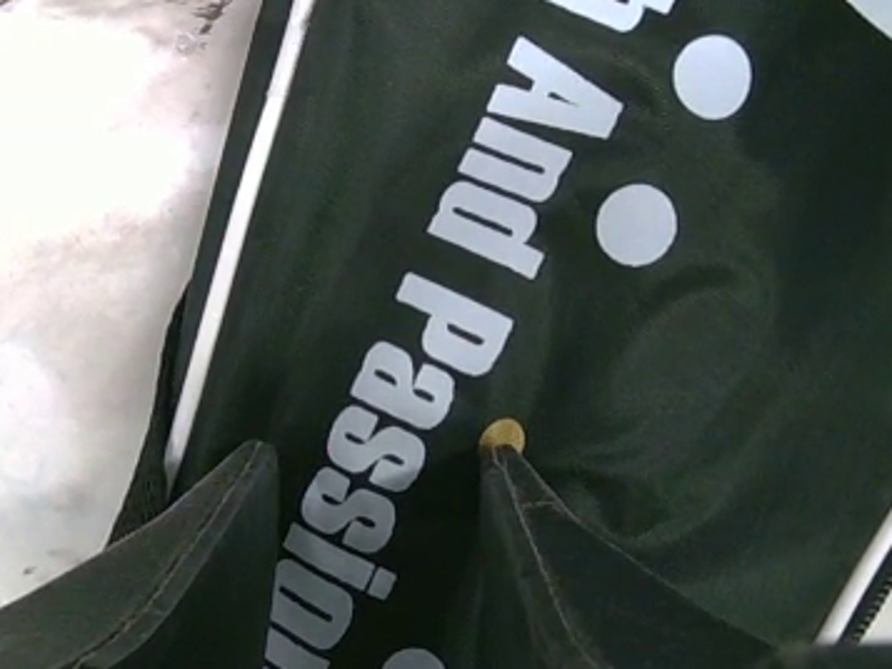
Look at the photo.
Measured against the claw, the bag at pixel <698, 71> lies right.
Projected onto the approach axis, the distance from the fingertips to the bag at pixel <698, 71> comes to 2.1 inches.
